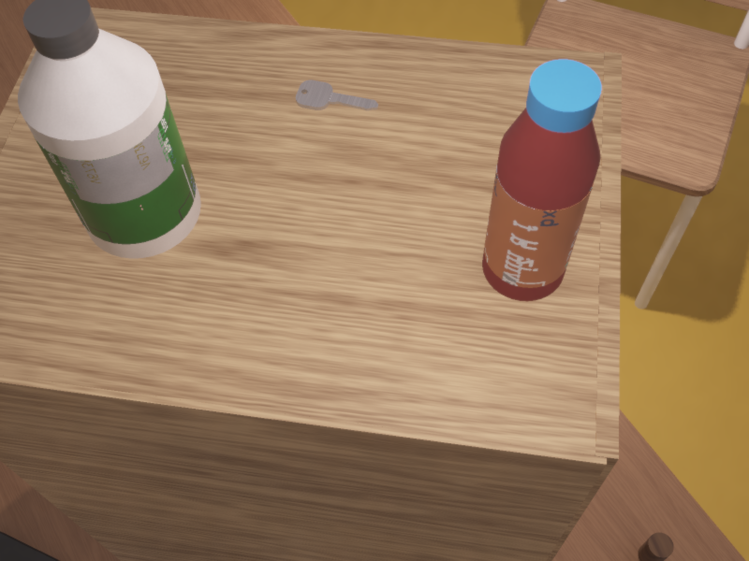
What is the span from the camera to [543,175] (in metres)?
0.385

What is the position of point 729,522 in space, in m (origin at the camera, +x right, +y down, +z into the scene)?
(0.710, 0.483, 1.716)

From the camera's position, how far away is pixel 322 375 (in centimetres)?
45.6

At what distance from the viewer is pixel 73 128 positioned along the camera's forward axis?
1.329ft

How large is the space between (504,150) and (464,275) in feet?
0.346

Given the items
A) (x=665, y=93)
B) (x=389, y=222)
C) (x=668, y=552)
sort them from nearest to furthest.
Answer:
1. (x=389, y=222)
2. (x=668, y=552)
3. (x=665, y=93)

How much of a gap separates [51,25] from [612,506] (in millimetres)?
813

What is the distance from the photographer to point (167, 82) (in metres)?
0.568

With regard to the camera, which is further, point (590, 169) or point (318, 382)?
point (318, 382)

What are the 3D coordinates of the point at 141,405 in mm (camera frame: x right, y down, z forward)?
(-123, 66, 456)

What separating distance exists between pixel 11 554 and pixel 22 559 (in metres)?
0.014

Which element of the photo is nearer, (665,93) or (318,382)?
(318,382)

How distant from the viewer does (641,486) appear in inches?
38.82

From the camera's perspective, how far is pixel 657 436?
1.812 metres

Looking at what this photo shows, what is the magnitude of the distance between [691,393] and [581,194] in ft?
5.251

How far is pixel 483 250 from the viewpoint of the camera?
0.494 m

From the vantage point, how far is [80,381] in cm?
45.8
